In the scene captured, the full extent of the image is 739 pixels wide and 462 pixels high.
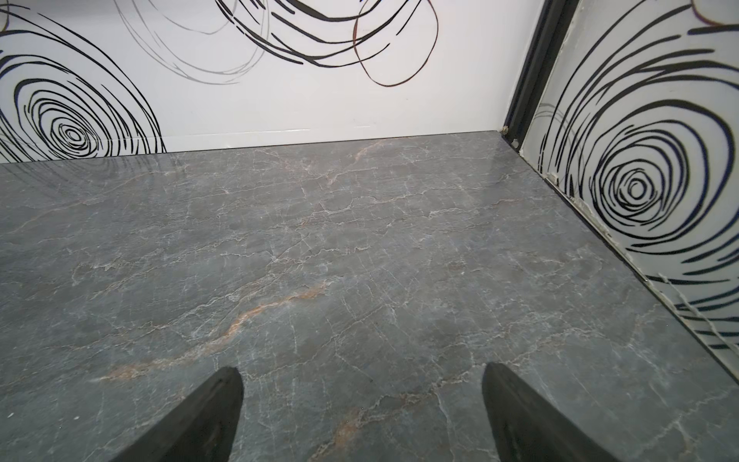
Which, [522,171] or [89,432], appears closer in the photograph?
[89,432]

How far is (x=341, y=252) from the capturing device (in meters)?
0.257

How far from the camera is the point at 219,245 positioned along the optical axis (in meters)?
0.271

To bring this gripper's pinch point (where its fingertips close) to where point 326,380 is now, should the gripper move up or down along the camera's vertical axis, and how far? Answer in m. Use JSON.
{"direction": "down", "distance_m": 0.047}

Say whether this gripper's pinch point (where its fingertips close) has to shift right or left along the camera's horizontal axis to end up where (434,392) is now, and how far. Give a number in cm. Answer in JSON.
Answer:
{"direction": "right", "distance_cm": 4.9}

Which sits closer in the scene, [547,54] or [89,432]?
[89,432]

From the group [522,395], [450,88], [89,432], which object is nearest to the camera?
[522,395]

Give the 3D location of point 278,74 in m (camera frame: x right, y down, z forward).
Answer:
(-0.128, -0.224, 0.399)

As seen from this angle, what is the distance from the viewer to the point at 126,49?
1.235 ft

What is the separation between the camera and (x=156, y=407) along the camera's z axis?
170 millimetres

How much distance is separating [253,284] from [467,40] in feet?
1.397

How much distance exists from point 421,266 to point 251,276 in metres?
0.160

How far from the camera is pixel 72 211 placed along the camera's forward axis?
1.052 feet

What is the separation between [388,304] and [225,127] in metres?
0.410

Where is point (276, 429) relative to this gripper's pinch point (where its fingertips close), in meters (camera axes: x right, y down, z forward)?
(-0.051, 0.066, 0.065)

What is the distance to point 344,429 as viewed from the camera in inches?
6.23

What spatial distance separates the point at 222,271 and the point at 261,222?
2.65 inches

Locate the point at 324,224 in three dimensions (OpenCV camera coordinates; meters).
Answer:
(-0.041, -0.005, 0.286)

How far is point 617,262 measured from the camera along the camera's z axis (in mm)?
235

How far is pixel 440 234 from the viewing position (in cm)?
26.9

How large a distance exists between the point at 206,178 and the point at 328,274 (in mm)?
249

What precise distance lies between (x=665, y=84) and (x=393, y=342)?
1.136 feet

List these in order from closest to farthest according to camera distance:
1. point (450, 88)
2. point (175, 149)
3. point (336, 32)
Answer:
point (336, 32) → point (450, 88) → point (175, 149)

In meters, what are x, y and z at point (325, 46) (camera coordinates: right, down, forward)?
(-0.053, -0.252, 0.380)

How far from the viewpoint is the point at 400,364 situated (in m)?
0.183

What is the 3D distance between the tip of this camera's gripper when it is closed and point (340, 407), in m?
0.093
